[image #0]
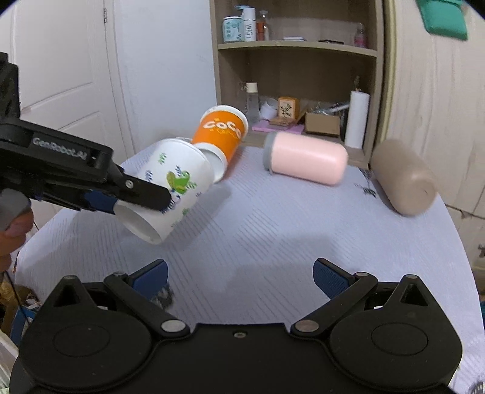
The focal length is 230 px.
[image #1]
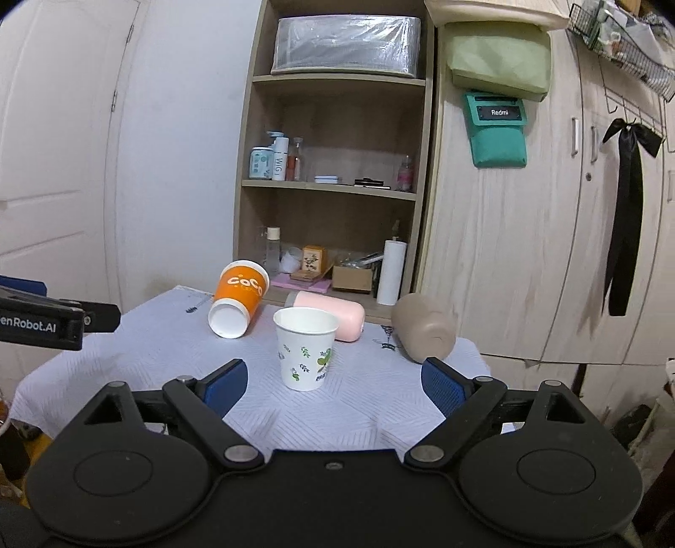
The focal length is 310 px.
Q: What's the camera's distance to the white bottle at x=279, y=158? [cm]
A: 79.7
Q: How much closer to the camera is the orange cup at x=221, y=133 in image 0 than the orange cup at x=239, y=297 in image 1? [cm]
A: 12.4
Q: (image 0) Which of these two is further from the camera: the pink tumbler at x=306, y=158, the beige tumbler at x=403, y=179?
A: pink tumbler
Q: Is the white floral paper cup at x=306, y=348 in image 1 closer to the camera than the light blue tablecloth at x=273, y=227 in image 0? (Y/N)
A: N
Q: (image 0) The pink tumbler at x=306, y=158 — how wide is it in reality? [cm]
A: 6.2
